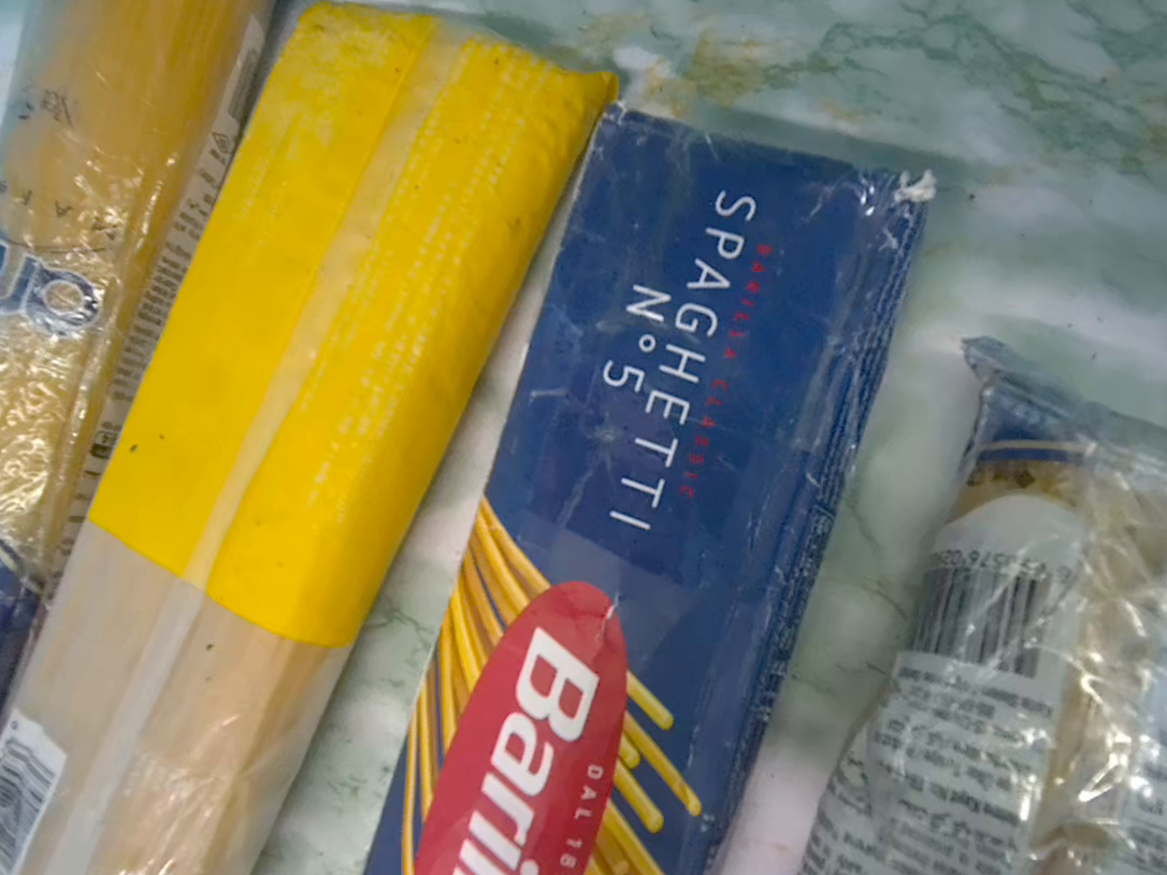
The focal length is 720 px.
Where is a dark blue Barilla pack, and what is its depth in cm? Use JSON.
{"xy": [731, 266], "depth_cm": 14.8}
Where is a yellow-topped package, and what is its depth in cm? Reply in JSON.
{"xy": [416, 135], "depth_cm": 17.4}
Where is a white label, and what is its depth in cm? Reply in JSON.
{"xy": [22, 776], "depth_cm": 16.4}
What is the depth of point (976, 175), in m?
0.175
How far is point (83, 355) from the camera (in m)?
0.188
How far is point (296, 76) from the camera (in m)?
0.185
